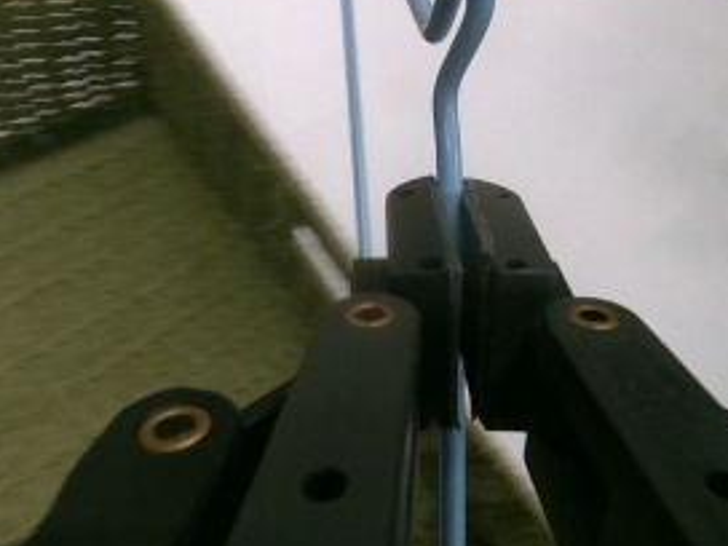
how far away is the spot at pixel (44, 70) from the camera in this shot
12.3 in
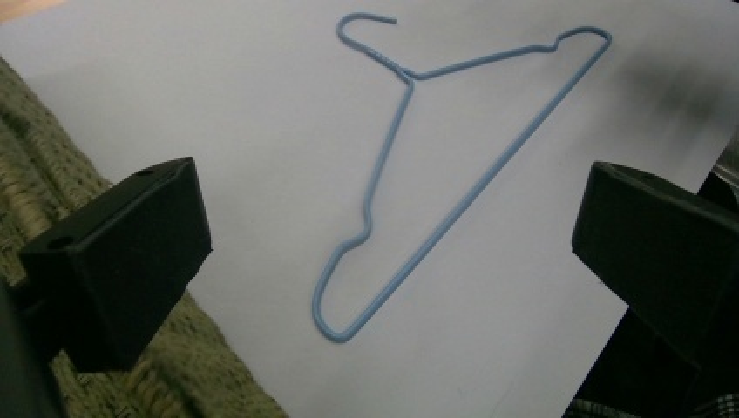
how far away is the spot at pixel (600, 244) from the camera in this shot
3.3 in
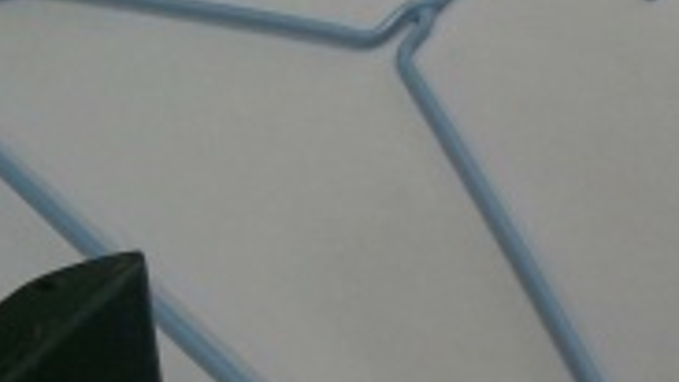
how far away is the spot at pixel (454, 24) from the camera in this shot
9.8 in
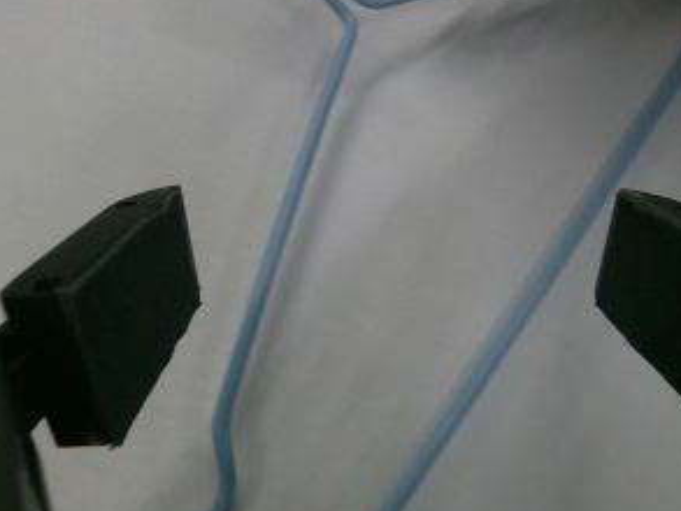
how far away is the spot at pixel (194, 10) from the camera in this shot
7.7 in
